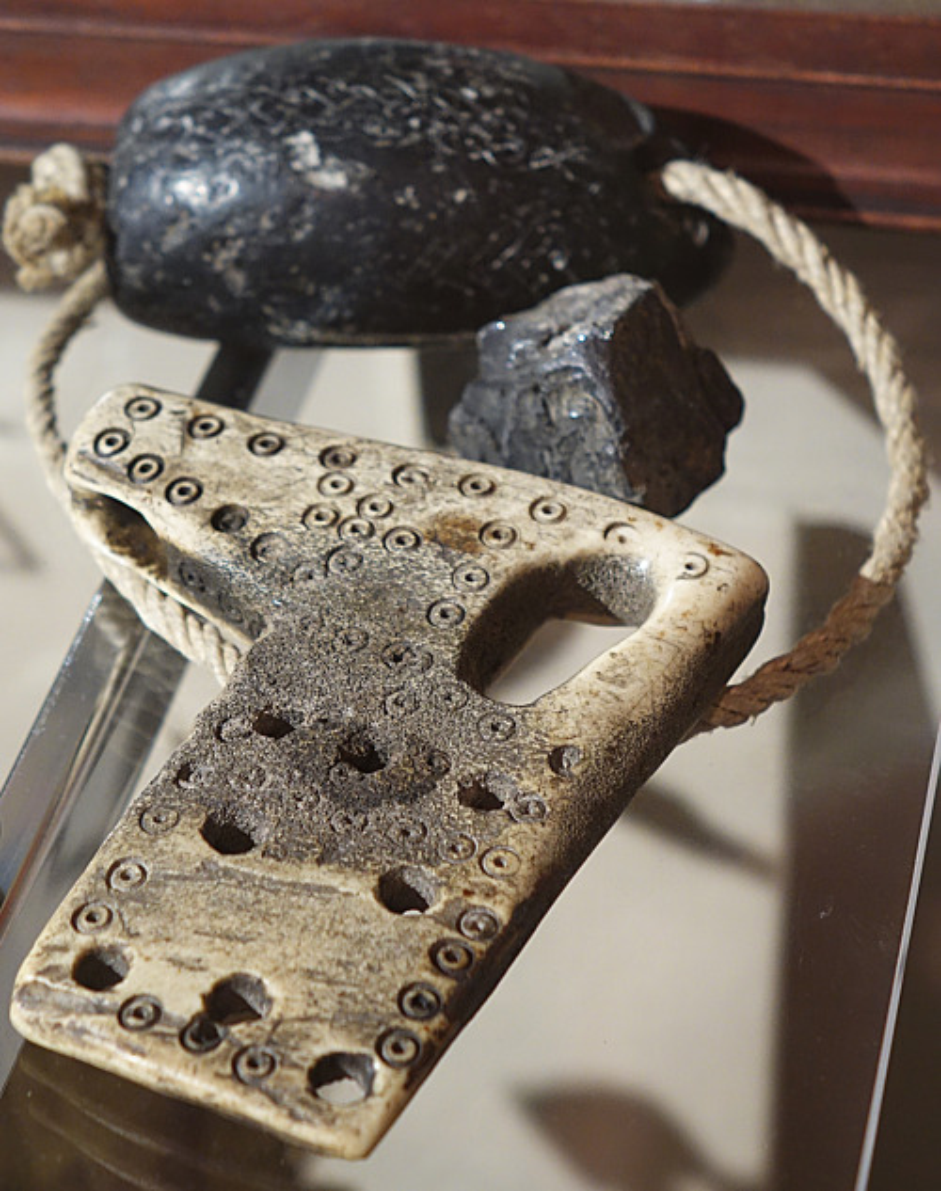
- Distance of the dark stone weight at x=386, y=192 relative to the spot at pixel x=776, y=140, in centimetres?
- Best guess: 8.7cm.
- Let me know the depth of the carved bone plaque. (Unit: centimetres)
- That's 31.8cm.
- In three-dimensional space, how far apart are the carved bone plaque at x=358, y=755 and the grey rock fragment at x=603, y=396, in centimetres?
- The distance is about 8.1cm.
- For the spot at pixel x=659, y=55 and the grey rock fragment, which is farther from the camera?
- Looks like the spot at pixel x=659, y=55.
- What's the z-distance of the dark stone weight at x=386, y=192 from the camera, in centimetres?
- The camera is 38.9cm from the dark stone weight at x=386, y=192.
- How far off is the spot at pixel x=776, y=140 from whoever took this picture, in centimetres?
- Roughly 43.2cm from the viewpoint.
- Estimate how far from the lens the spot at pixel x=433, y=591 is. (Unit: centimetres)
- The spot at pixel x=433, y=591 sits about 33.3cm away.
- what depth is the spot at pixel x=695, y=943 at
(Unit: centimetres)
- Somewhere near 34.3cm.
